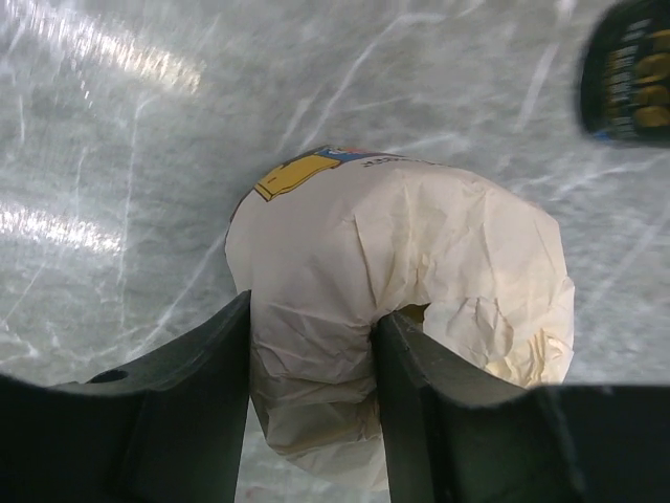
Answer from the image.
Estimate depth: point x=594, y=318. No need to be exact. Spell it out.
Three hundred sixty-five millimetres.
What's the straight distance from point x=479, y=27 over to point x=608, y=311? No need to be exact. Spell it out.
Two hundred seventy-seven millimetres.
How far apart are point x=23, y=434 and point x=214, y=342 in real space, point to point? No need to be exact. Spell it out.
Fifty-six millimetres.
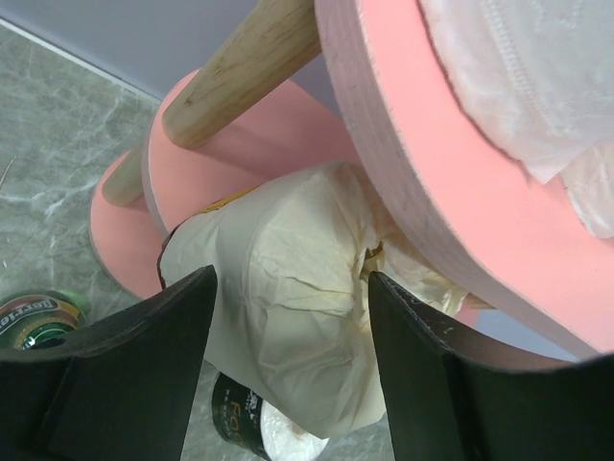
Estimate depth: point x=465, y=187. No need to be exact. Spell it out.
One hundred fourteen millimetres.
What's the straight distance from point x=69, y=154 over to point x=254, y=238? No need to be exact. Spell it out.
Three hundred twenty-five millimetres.
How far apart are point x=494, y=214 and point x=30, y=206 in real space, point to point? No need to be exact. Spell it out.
Three hundred eighty-three millimetres.
